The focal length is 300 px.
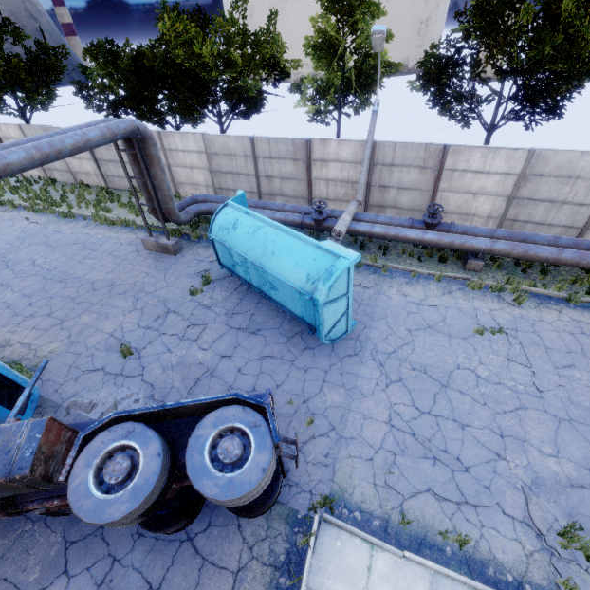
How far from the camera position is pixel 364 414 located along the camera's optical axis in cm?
757

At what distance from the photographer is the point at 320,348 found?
9223mm

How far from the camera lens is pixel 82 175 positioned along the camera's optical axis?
67.8ft

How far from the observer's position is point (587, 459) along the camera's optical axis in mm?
6589

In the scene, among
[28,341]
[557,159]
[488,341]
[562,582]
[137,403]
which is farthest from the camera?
[557,159]

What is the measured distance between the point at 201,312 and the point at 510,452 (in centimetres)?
938

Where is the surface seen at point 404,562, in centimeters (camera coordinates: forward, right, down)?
(542, 195, 476)

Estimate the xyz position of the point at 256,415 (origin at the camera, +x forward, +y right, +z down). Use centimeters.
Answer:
(467, -59, 186)

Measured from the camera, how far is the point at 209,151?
1601 cm

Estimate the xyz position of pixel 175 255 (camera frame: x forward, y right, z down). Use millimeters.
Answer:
(13600, -5389, -1763)

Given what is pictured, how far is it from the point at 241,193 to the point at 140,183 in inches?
184

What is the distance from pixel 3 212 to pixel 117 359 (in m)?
16.6

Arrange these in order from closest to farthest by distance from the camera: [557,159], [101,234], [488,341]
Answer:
[488,341], [557,159], [101,234]

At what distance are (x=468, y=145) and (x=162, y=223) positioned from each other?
12792mm

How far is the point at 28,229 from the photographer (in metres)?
16.3

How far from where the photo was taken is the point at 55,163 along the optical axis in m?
21.0

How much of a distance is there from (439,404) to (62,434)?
7.90 m

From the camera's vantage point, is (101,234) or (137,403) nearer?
(137,403)

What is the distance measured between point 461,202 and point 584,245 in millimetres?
4495

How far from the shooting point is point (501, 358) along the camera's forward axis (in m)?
8.70

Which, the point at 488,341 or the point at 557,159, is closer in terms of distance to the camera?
the point at 488,341

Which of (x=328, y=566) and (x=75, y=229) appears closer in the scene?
(x=328, y=566)

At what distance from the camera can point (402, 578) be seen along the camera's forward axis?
526cm
